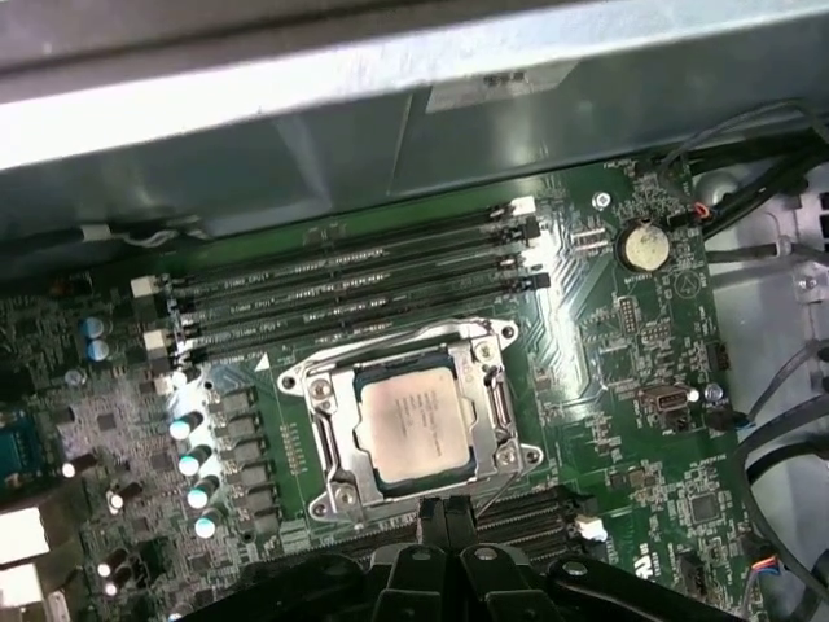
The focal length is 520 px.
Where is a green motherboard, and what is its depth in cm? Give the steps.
Location: (567, 255)
Edge pixels: (30, 462), (726, 380)
Size in pixels = sqrt((726 - 30)^2 + (462 - 380)^2) = 701 px
True size ≈ 30.0 cm
Distance from the camera = focal length * true size / size in pixels = 520 * 30.0 / 701 = 22.3 cm
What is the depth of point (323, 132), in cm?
11.7
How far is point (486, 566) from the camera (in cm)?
10.0
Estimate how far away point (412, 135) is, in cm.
13.1
